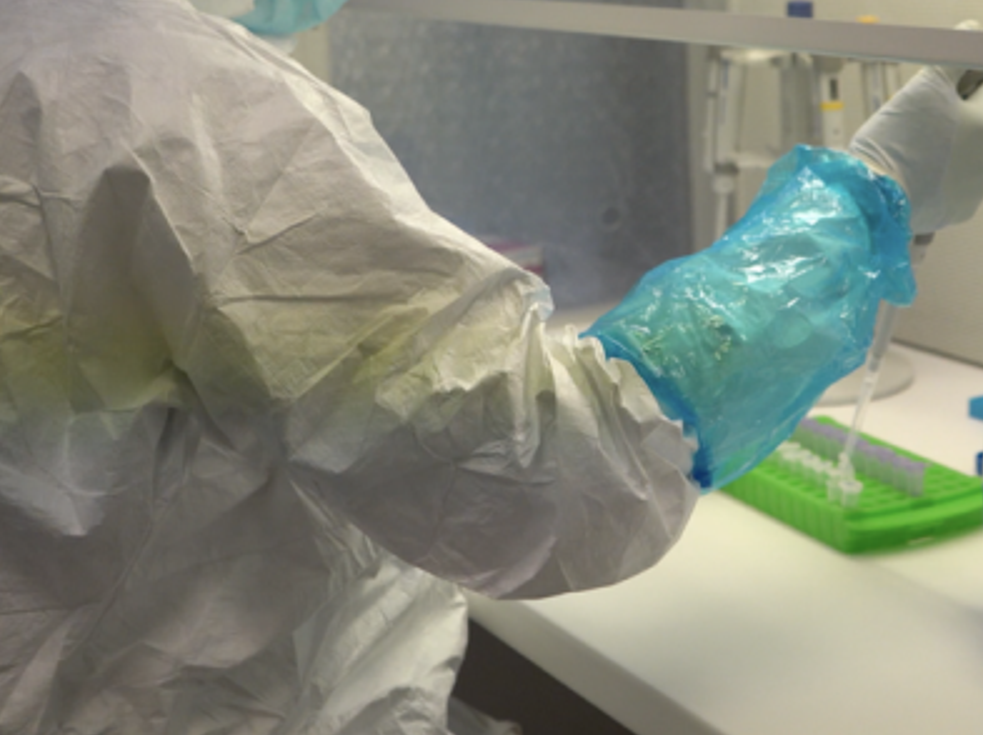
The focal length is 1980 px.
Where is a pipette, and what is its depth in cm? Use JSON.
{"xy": [881, 341], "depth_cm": 125.4}
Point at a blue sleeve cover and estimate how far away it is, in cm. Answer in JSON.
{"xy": [769, 308], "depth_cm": 98.7}
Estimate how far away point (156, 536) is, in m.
0.938
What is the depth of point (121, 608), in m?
0.935
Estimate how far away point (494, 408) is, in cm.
89.0
